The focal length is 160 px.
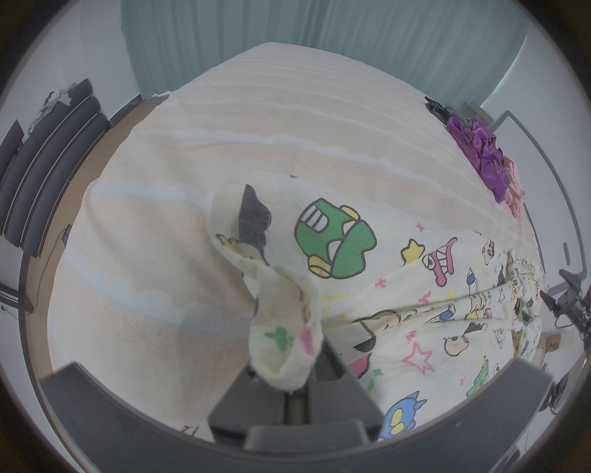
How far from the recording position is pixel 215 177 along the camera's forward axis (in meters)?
0.11

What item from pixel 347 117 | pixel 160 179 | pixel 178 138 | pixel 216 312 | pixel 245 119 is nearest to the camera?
pixel 216 312

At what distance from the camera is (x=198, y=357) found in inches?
2.42

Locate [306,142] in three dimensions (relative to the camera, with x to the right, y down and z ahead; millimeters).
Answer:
(11, -89, 137)

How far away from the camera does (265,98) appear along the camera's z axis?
16.8cm

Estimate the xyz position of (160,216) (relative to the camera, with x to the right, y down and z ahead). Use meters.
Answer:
(-0.091, -0.013, 0.088)

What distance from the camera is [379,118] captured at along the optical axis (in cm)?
19.7

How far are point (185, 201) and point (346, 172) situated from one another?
5.01 inches

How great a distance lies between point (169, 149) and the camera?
113 millimetres

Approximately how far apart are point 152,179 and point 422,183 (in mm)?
266

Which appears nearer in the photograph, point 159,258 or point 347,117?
point 159,258

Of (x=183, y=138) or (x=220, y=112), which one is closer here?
(x=183, y=138)

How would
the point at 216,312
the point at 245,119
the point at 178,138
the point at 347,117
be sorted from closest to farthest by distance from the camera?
1. the point at 216,312
2. the point at 178,138
3. the point at 245,119
4. the point at 347,117

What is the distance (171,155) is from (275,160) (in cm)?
9.5

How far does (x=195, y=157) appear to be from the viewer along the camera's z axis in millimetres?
113

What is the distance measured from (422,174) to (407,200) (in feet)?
0.23

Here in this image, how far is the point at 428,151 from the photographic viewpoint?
189mm

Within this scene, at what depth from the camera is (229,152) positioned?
0.388 ft

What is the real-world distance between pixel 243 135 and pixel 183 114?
0.329 ft

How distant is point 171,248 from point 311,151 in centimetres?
13.2

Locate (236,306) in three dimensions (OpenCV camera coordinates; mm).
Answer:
(-30, 36, 76)

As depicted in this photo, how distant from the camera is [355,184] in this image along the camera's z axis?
12.4cm

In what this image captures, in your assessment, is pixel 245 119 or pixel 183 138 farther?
pixel 245 119
